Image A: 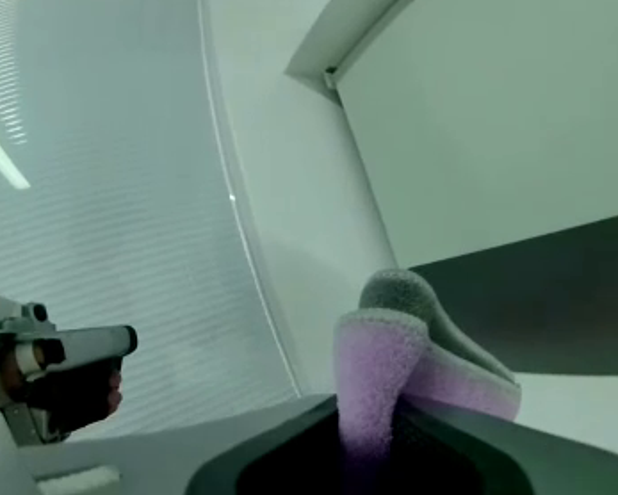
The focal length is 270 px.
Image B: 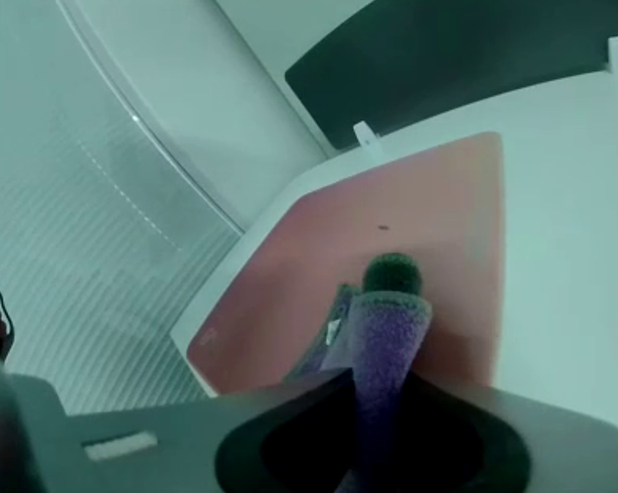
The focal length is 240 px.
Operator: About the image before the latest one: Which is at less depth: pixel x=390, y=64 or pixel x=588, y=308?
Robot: Pixel x=588, y=308
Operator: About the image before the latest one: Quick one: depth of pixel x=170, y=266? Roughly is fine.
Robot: 66 centimetres
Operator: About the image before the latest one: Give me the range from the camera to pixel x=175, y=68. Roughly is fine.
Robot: 78 centimetres
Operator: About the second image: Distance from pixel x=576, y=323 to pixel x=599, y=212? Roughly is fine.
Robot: 10 centimetres
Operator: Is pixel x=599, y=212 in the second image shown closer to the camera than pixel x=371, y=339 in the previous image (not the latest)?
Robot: No
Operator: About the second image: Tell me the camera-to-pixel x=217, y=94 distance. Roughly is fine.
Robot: 73 centimetres
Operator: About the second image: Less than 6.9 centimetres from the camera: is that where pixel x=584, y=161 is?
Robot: No
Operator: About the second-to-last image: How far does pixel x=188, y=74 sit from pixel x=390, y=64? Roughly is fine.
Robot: 64 centimetres
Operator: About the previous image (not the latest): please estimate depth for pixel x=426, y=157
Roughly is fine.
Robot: 69 centimetres
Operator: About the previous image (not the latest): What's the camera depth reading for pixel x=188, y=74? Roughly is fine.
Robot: 79 centimetres
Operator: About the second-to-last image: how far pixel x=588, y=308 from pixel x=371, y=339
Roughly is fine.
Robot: 43 centimetres
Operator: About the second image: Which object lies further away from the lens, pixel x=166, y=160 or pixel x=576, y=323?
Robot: Pixel x=166, y=160
